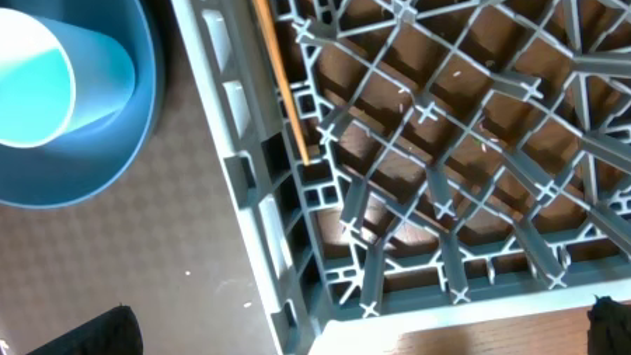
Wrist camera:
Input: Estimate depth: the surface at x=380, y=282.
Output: It's roughly 31.1 centimetres from the lens.
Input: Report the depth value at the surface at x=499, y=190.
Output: Roughly 31.3 centimetres from the viewpoint.
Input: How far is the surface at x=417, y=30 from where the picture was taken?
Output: Somewhere near 29.5 centimetres.
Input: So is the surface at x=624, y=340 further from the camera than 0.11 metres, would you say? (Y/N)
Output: N.
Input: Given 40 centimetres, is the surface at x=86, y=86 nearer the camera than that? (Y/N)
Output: Y.
